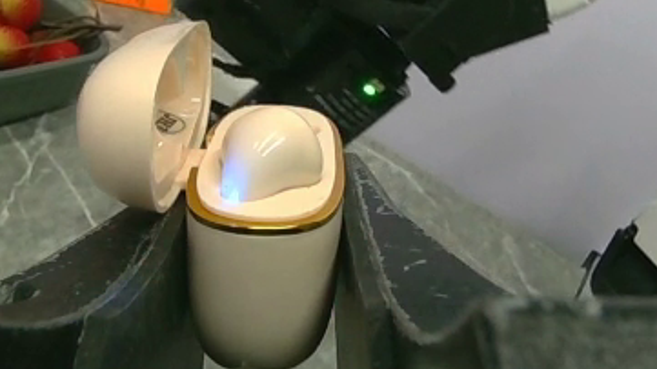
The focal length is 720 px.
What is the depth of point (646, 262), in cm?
46.4
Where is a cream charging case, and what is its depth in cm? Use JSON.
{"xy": [257, 280], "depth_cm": 9.7}
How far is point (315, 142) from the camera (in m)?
0.11
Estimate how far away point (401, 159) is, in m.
0.84
